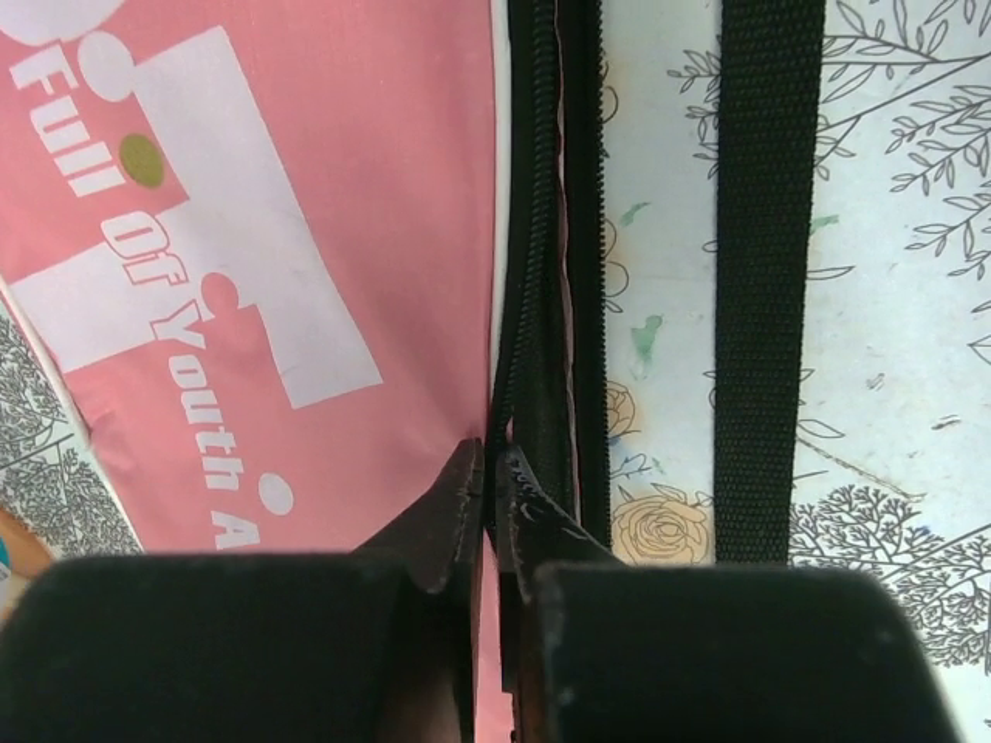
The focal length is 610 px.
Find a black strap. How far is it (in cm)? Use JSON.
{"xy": [771, 37], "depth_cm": 11.6}
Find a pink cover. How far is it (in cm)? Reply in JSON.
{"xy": [250, 192], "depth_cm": 15.0}
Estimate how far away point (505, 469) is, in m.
0.120
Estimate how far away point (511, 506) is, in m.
0.099
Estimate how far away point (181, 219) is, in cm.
15.9
